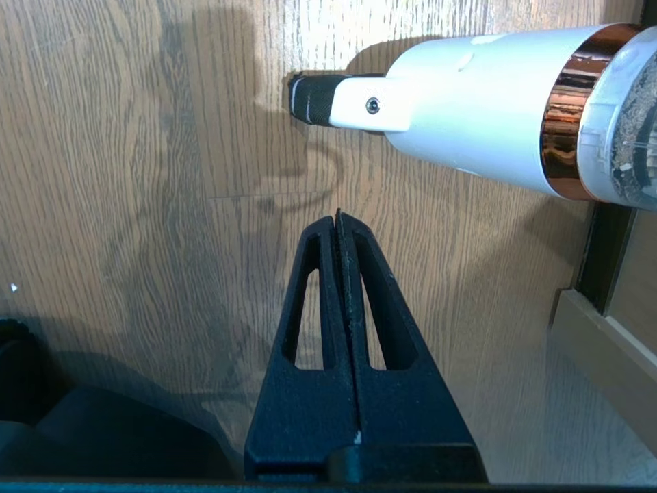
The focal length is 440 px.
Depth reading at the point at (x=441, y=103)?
around 237 millimetres

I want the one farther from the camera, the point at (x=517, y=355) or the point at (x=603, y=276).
the point at (x=517, y=355)

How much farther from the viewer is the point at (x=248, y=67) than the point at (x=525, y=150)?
around 170 millimetres

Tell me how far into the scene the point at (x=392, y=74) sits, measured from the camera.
around 273 millimetres

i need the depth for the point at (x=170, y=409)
around 511 millimetres

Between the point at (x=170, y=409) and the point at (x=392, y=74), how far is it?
around 448 millimetres

